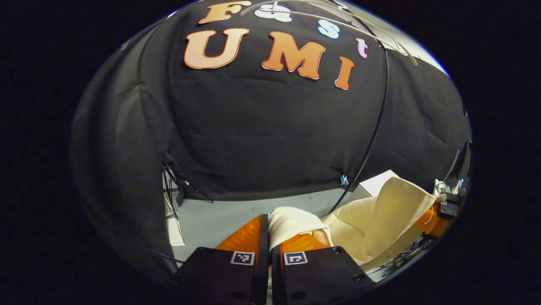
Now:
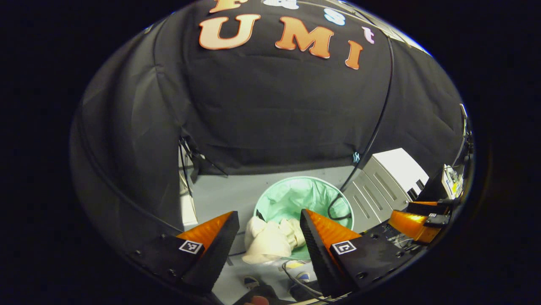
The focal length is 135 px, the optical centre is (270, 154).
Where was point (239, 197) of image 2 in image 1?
[225, 221]
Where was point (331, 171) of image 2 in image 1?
[318, 195]
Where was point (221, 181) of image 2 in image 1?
[207, 206]
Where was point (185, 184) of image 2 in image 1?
[170, 207]
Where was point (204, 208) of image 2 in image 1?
[190, 231]
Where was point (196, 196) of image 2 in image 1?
[181, 218]
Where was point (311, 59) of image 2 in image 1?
[299, 81]
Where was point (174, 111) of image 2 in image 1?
[158, 134]
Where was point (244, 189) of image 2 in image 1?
[229, 215]
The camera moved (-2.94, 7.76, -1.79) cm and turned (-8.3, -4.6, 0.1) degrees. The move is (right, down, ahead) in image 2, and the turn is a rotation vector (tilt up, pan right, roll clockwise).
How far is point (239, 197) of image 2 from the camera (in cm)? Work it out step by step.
Same point in image 1: (225, 221)
Lens distortion: too large to triangulate
Depth ~ 98.5 cm
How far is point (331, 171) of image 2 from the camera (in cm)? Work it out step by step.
Same point in image 1: (318, 195)
Lens distortion: too large to triangulate
Depth ~ 130.0 cm
